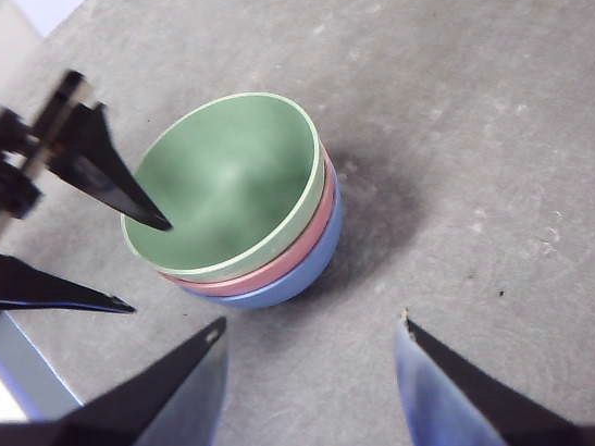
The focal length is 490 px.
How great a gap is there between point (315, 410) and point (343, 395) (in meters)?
0.02

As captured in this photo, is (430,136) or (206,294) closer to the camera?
(206,294)

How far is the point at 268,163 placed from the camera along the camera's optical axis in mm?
399

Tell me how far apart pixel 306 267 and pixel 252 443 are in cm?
13.5

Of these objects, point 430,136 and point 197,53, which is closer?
point 430,136

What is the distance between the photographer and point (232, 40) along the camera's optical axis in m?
0.59

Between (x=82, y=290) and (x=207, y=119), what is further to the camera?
(x=207, y=119)

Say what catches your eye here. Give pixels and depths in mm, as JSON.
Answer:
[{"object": "green bowl", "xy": [230, 183], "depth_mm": 413}]

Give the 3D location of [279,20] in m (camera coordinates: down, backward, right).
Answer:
(-0.237, -0.581, -0.021)

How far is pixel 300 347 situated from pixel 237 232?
0.11m

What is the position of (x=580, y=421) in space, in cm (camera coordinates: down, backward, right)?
(11.8, -28.3, 16.7)

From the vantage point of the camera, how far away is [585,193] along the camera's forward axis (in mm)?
350

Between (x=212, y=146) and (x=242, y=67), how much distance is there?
205 millimetres

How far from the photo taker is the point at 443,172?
1.317 ft

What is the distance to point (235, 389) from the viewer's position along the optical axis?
372 millimetres

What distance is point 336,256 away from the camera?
15.65 inches

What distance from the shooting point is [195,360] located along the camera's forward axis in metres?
0.10

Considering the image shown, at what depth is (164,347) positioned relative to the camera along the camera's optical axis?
0.41m
